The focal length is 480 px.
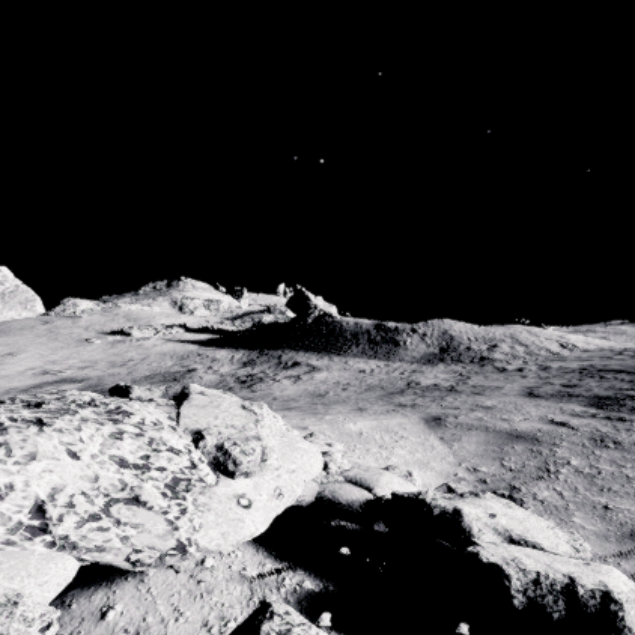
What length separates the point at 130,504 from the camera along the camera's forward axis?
2265 millimetres

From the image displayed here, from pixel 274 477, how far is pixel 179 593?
89cm

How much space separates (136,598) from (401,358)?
24503 mm

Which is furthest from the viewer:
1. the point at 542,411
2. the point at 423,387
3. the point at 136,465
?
the point at 423,387

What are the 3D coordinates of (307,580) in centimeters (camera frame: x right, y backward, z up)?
(-6, -282, -162)

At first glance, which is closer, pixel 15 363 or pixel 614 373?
pixel 614 373

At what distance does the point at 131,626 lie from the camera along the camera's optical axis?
7.54 ft

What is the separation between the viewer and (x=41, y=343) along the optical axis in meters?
33.0

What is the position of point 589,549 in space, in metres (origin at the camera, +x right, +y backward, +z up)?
(1.82, -3.08, -1.57)

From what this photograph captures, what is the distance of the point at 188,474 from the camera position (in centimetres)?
266

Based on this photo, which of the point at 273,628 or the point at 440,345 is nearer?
the point at 273,628

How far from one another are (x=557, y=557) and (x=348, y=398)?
10.9 meters

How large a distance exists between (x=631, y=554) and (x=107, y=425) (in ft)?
12.7

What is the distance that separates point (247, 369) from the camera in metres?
27.3

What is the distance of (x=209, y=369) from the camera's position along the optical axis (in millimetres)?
27942

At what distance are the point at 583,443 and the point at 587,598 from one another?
4428 millimetres

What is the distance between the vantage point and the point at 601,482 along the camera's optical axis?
4.89 metres

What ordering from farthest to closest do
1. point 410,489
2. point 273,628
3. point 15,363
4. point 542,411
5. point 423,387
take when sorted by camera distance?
point 15,363 → point 423,387 → point 542,411 → point 410,489 → point 273,628

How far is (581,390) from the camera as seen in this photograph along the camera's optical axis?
10.9 metres

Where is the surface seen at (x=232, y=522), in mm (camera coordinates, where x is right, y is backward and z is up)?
(-464, -2547, -1135)

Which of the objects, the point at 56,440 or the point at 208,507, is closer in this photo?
the point at 56,440

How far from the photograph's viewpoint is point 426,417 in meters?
8.46

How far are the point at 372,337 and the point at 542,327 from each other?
16362 millimetres
